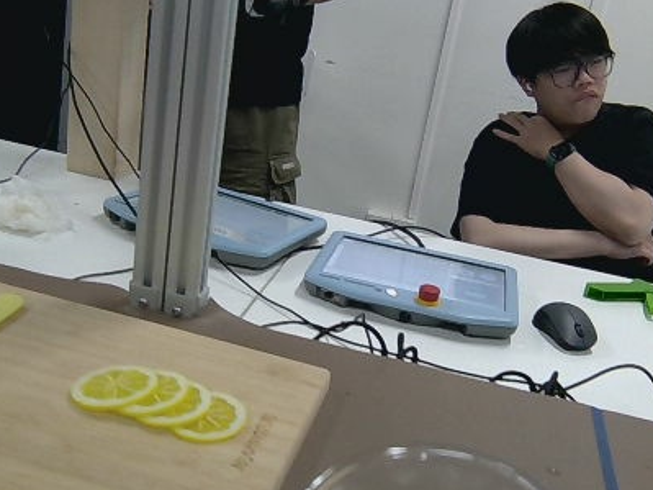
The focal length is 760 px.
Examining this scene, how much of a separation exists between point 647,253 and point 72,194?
1088 millimetres

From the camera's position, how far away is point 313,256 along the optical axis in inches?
46.22

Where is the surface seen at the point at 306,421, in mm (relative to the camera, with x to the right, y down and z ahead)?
(-14, 130, 555)

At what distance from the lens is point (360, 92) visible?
8.270 feet

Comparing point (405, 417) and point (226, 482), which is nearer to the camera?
point (226, 482)

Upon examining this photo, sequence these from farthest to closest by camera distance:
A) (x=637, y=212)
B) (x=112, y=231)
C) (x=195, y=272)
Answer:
(x=637, y=212)
(x=112, y=231)
(x=195, y=272)

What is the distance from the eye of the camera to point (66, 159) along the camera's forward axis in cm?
143.8

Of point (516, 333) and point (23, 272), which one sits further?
point (516, 333)

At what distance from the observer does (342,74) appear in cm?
251.8

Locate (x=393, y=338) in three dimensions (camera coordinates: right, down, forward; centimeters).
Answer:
(8.5, 11.9, 95.6)

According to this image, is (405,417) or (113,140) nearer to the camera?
(405,417)

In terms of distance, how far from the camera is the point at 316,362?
0.665 meters

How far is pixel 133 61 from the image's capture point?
1.346m

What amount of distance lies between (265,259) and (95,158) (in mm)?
456

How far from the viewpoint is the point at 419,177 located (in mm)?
2557

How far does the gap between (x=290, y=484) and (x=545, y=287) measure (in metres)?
0.795

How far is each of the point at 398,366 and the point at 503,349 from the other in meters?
0.337

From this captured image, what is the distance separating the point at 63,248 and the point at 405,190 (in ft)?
5.454

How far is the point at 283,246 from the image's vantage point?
1118mm

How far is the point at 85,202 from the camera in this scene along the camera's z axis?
49.10 inches

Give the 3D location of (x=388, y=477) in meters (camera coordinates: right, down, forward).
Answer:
(0.014, 0.054, 0.174)

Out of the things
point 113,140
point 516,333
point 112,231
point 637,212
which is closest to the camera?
point 516,333
